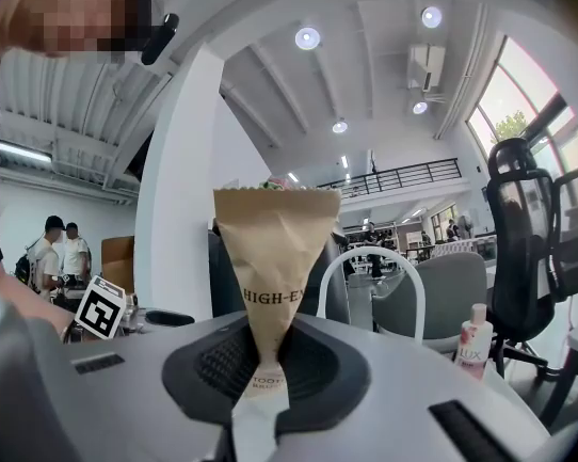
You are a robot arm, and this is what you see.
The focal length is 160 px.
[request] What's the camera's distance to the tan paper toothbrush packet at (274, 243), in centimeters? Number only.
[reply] 6.1
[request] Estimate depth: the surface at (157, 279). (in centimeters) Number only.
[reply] 40.0
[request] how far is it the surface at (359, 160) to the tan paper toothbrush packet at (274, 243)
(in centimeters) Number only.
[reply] 666.7
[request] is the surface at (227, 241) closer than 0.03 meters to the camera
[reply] no
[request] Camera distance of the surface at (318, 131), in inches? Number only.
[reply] 219.7
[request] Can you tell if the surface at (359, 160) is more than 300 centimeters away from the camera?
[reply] yes
